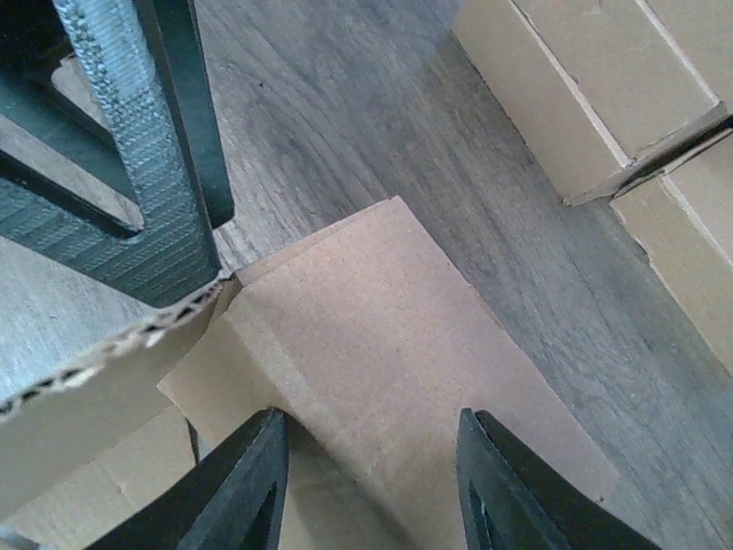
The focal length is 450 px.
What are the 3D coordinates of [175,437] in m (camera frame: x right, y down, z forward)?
(-0.101, 0.087, 0.238)

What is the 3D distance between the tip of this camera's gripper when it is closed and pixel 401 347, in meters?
0.020

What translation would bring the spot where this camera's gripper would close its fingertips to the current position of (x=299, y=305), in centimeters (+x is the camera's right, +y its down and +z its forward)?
(-1.6, -2.8, 0.1)

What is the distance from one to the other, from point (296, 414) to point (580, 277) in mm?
312

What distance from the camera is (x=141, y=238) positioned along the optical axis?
79 millimetres

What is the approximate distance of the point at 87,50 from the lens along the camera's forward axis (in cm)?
6.3

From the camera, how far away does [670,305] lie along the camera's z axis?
13.98 inches

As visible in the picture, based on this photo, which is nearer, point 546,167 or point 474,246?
point 474,246

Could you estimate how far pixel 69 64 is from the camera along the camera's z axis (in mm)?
287

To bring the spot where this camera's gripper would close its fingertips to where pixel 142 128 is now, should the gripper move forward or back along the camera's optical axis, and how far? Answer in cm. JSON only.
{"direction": "back", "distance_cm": 2.5}

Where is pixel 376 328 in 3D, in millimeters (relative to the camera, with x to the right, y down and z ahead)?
(3, 12, 100)

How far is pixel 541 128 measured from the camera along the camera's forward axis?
344mm

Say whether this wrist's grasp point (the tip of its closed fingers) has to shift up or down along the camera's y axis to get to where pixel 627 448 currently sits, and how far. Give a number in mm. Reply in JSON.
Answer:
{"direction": "down", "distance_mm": 88}

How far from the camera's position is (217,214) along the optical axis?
131 mm

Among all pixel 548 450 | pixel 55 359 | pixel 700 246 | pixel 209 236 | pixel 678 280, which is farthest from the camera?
pixel 678 280

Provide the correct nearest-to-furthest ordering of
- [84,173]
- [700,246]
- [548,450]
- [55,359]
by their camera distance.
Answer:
1. [548,450]
2. [55,359]
3. [84,173]
4. [700,246]

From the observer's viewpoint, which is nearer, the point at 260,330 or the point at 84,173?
the point at 260,330

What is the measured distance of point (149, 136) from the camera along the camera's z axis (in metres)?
0.072

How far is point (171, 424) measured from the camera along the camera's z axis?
9.41 inches

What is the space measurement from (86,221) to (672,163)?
1.242ft

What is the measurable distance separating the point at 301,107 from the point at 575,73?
0.190 m

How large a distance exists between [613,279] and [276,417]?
1.103ft

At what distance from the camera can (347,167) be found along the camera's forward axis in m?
0.318

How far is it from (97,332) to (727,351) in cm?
44.2

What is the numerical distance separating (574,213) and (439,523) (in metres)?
0.325

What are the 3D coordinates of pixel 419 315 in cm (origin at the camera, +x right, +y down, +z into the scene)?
(1.3, 1.0, 10.8)
